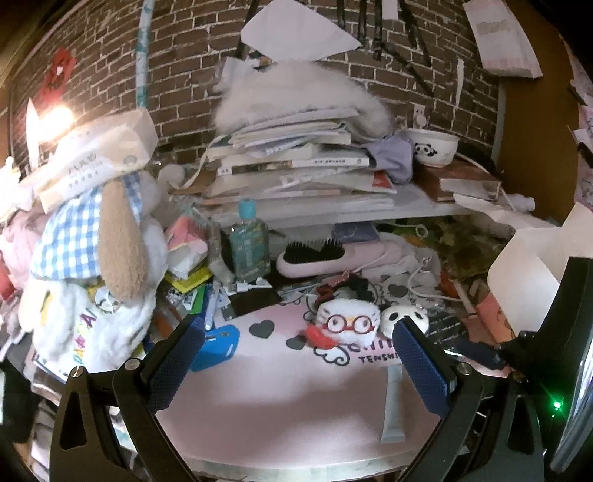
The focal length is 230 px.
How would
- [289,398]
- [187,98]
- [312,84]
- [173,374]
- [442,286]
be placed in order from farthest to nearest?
1. [187,98]
2. [312,84]
3. [442,286]
4. [289,398]
5. [173,374]

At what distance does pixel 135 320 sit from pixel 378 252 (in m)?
0.32

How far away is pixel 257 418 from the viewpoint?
164mm

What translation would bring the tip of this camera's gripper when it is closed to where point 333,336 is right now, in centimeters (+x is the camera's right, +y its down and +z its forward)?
(3.7, 4.9, 8.5)

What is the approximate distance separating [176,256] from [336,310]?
201mm

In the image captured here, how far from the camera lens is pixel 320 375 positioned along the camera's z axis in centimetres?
20.2

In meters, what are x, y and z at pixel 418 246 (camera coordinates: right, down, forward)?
(0.215, -0.012, 0.361)

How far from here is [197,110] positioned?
51.0 centimetres

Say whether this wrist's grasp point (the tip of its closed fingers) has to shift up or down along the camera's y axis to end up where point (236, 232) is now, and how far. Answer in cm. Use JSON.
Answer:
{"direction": "up", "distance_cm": 6.0}

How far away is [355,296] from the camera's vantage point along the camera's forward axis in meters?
0.27

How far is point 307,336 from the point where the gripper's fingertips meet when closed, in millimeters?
126

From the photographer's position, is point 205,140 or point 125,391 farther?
point 205,140

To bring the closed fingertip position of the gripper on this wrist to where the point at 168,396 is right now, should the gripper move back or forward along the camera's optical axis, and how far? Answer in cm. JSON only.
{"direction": "back", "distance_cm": 6.6}

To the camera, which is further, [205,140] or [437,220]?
[205,140]

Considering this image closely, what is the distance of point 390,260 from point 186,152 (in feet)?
2.03

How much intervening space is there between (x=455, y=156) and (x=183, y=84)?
2.400ft

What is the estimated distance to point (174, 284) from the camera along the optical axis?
0.881 ft

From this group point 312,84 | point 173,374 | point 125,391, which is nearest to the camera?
point 125,391

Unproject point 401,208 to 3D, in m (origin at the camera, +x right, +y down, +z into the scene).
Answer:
(0.159, -0.067, 0.316)

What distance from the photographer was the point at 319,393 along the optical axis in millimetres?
186

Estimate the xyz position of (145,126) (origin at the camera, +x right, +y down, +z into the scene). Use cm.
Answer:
(-14.8, -12.3, 16.1)

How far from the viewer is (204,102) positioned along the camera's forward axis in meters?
0.50

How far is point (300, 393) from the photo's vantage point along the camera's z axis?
0.612ft

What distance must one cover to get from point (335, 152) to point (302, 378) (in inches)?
13.13

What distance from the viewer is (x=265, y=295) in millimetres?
288

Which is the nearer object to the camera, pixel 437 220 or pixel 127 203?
pixel 127 203

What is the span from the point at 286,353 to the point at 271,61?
64.7 centimetres
